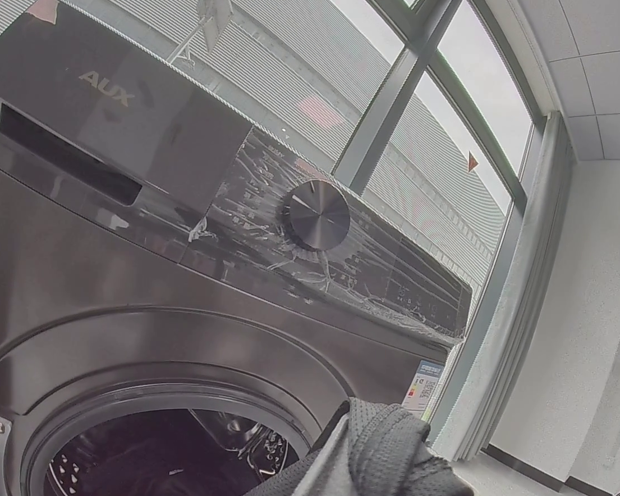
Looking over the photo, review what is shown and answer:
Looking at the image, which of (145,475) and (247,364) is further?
(145,475)

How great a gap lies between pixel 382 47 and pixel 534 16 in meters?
1.212

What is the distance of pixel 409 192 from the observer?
4.283 ft

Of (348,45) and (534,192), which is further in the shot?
(534,192)

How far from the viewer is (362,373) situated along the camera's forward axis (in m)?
0.295

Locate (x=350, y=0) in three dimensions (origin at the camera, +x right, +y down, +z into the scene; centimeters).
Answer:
(12.9, -108.5, 104.2)

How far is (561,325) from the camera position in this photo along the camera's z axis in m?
1.671

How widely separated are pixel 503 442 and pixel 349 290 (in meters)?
2.473

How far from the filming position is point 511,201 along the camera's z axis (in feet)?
6.088

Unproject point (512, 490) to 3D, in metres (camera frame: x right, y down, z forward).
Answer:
(1.196, 1.543, 1.176)

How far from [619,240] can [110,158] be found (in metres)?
2.882

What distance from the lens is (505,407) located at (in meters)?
1.748

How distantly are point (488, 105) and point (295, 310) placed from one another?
2024mm

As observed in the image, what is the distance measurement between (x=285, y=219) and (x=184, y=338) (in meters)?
0.122

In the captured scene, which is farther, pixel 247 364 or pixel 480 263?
pixel 480 263

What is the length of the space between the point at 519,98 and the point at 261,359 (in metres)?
2.618

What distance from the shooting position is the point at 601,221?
1670 millimetres

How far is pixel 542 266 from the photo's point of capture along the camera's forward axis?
1.739 meters

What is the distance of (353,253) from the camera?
0.268 meters

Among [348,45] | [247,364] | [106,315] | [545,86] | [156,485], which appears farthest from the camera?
[545,86]

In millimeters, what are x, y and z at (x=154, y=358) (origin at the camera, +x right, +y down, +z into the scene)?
(-123, 83, 209)

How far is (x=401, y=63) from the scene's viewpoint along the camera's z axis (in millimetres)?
1168

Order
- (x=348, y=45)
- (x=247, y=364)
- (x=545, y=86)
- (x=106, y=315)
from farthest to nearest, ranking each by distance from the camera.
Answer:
(x=545, y=86)
(x=348, y=45)
(x=247, y=364)
(x=106, y=315)
